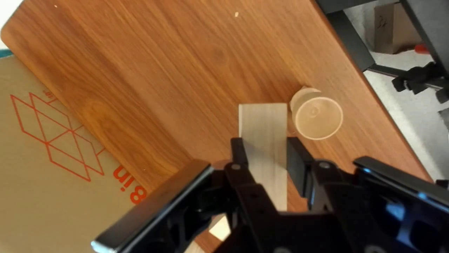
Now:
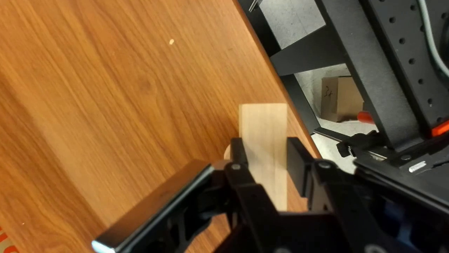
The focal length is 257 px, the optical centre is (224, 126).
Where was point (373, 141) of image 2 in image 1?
[430, 72]
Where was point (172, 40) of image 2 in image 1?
[236, 13]
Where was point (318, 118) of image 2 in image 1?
[372, 53]
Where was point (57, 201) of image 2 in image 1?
[165, 152]
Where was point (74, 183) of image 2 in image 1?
[176, 138]
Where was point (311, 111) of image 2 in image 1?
[363, 46]
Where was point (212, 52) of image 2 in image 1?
[272, 17]
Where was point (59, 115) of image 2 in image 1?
[157, 88]
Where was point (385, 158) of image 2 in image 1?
[441, 88]
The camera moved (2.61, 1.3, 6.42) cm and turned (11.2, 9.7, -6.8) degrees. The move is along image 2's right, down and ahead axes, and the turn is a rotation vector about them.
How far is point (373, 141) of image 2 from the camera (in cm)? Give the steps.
In image 1: (430, 72)
Lens distortion: small
Without the rotation = (430, 72) rotated by (-11.2, -9.7, 6.8) degrees = (366, 145)
Disparity in x = 366 - 373 = -7 px, too small to triangulate
Depth ≈ 34.7 cm
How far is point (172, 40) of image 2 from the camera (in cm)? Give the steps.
In image 1: (236, 13)
Lens distortion: small
Without the rotation = (236, 13) rotated by (-11.2, -9.7, 6.8) degrees = (203, 68)
Disparity in x = 203 - 172 = 31 px
Pixels from centre = 203 - 224 = -21 px
Depth = (focal length * move right - pixels from centre * move ahead) / disparity = (257 * 2.61 - (-21) * 6.42) / 31 = (670.77 - (-134.82)) / 31 = 805.59 / 31 = 26.0 cm
